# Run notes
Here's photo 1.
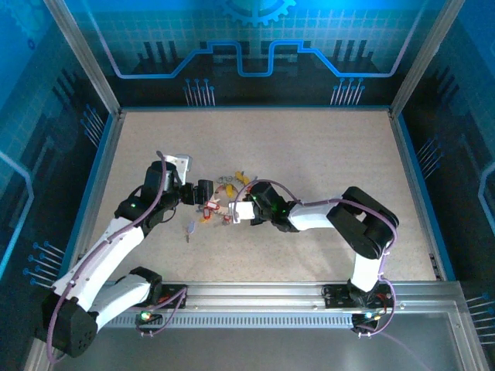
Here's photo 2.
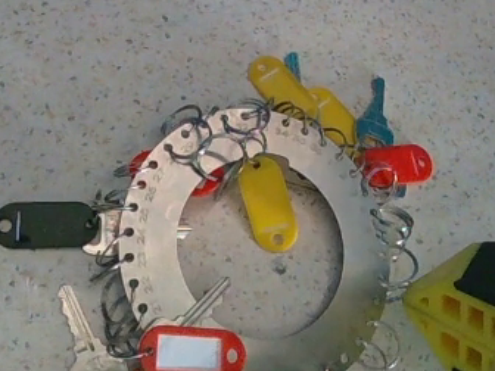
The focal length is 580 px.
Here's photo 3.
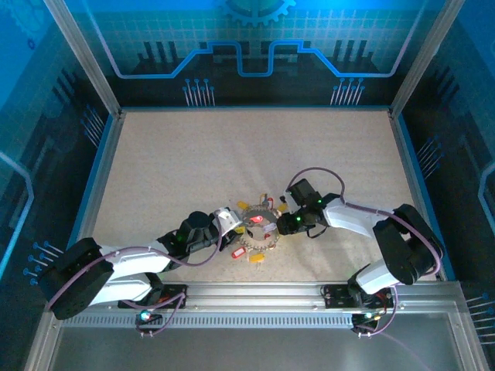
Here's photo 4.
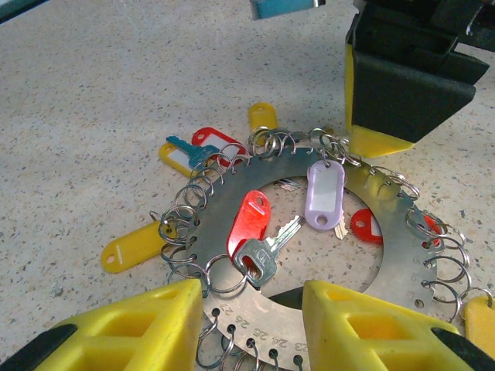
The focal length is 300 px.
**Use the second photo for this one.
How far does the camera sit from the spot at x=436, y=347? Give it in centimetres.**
Approximately 26.9 cm.

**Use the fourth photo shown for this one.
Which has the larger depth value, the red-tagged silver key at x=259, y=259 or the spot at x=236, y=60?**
The spot at x=236, y=60 lies farther out.

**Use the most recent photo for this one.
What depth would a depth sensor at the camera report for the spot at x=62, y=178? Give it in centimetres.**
I'd say 23.3 cm.

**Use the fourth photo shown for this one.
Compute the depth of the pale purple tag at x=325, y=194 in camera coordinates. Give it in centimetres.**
18.7 cm from the camera.

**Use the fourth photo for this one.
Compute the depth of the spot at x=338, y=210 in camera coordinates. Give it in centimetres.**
About 18.0 cm from the camera.

